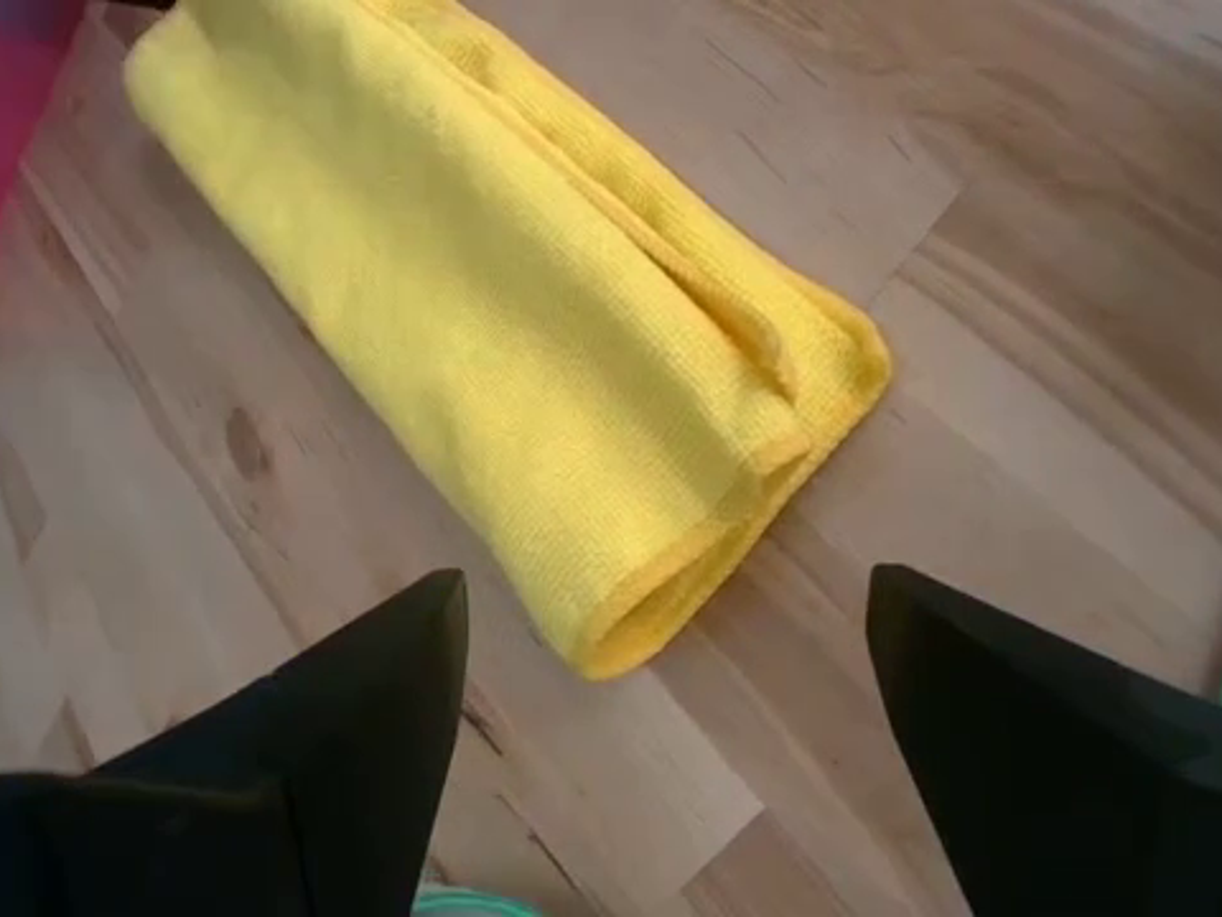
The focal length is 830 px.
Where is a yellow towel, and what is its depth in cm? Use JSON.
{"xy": [614, 378], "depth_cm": 18.3}
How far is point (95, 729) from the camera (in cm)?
33.6
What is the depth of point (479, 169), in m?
0.20
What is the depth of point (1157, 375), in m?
0.15
